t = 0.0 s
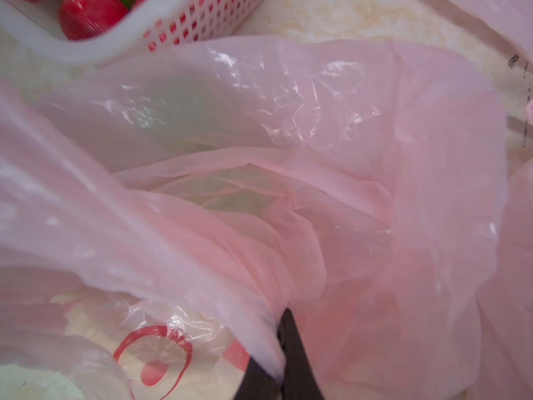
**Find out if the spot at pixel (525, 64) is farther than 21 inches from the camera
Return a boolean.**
False

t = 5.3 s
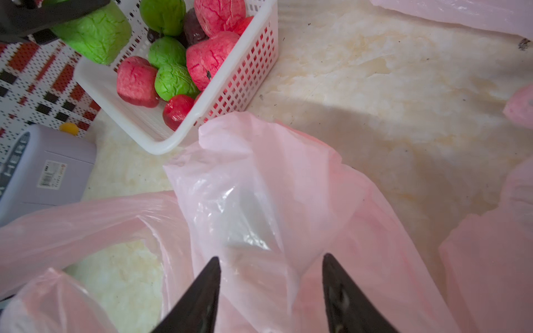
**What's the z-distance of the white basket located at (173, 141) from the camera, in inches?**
8 inches.

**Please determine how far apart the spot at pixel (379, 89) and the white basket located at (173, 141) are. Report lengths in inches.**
10 inches.

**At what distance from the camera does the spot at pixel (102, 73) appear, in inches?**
15 inches.

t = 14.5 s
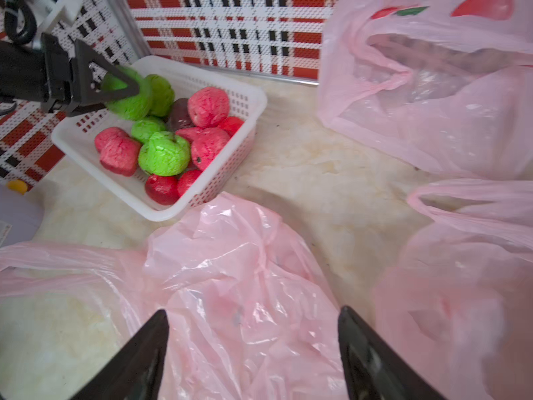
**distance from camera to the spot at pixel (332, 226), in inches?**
15 inches.

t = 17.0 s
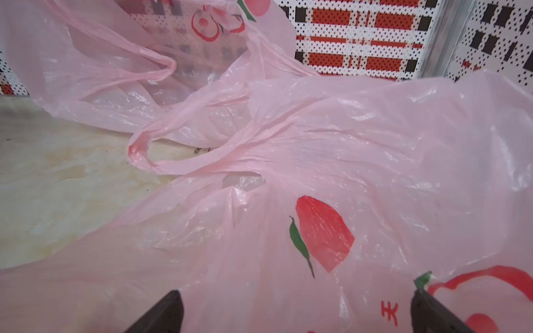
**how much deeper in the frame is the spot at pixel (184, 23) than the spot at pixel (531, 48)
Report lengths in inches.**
6 inches.

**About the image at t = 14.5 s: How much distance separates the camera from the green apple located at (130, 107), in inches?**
14 inches.

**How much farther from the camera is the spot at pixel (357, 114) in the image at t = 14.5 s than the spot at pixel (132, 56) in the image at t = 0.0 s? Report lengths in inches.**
11 inches.

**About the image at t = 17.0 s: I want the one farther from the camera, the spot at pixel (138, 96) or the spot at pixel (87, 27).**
The spot at pixel (138, 96).

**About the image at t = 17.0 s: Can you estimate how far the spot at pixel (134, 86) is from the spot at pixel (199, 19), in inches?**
6 inches.

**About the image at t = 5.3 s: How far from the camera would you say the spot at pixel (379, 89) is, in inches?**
10 inches.

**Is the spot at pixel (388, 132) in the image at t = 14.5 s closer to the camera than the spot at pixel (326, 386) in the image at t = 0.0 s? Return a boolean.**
False

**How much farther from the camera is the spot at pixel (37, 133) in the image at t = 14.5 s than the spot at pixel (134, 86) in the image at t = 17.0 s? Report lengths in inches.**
5 inches.

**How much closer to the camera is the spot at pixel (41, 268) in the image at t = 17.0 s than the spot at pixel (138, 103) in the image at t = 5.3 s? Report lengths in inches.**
4 inches.

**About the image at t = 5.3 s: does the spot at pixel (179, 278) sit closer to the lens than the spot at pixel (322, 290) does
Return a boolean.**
False

